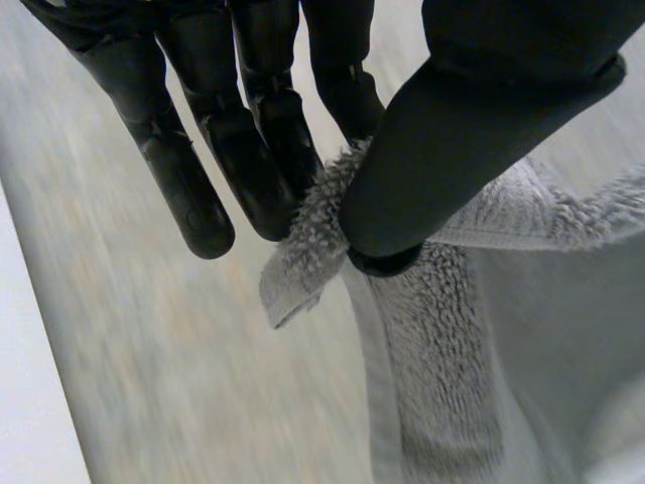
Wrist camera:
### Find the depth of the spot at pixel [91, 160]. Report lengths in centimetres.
59.2 centimetres

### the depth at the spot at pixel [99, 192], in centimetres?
58.4 centimetres

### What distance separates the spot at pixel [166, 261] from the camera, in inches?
22.3 inches

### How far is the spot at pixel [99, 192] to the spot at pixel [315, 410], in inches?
17.5 inches

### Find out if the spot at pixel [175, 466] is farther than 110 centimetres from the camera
No

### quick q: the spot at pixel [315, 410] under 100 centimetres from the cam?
Yes

